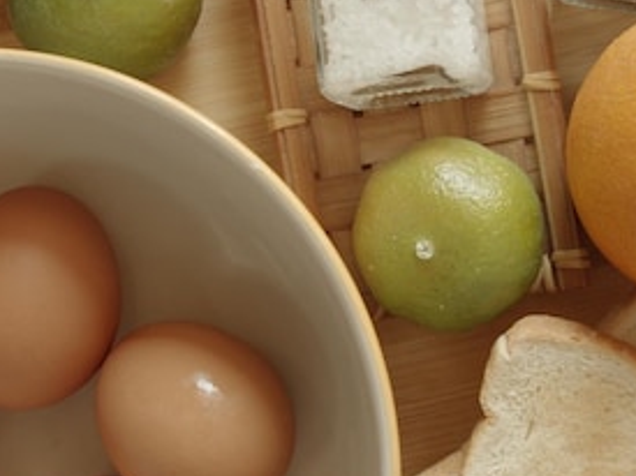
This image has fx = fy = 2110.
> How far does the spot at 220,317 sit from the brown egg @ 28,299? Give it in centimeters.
roughly 5.0 centimeters
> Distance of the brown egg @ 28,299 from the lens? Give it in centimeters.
49.7 centimeters, roughly.
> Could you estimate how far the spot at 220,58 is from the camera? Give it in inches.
That's 21.9 inches.
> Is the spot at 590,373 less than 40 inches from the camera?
Yep.
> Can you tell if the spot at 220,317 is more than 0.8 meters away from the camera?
Nope.
